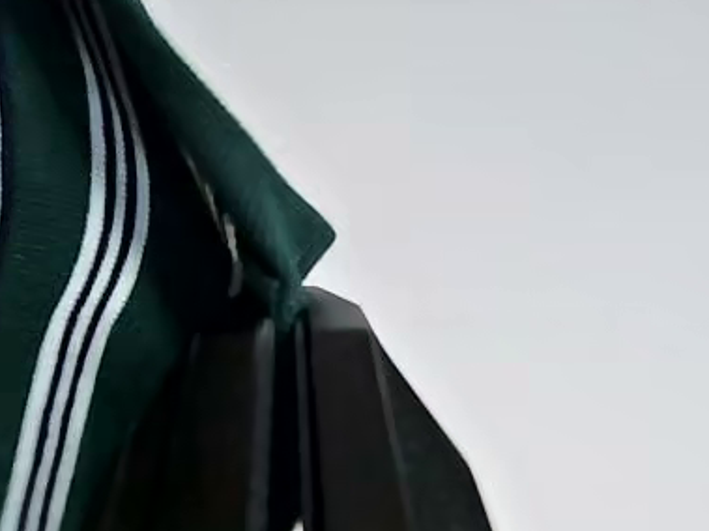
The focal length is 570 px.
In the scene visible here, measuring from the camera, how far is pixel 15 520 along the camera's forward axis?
10.4 centimetres

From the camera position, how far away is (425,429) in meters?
0.066

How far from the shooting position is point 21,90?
95 mm

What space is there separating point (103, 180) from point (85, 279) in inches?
0.68

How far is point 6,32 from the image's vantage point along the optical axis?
0.305 feet

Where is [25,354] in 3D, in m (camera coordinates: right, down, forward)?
(-0.059, 0.016, 0.097)

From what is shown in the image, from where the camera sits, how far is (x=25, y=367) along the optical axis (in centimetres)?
9.7

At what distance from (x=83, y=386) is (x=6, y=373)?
0.055ft

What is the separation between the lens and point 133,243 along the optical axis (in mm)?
91

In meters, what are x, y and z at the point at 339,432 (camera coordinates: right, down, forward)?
(-0.002, 0.018, 0.063)

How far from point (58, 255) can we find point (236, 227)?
0.119ft

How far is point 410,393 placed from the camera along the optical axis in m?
0.069

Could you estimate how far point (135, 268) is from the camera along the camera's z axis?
3.59 inches

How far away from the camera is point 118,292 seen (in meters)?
0.092

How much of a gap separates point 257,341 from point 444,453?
26 mm

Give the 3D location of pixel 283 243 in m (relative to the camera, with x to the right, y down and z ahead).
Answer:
(-0.010, -0.003, 0.081)
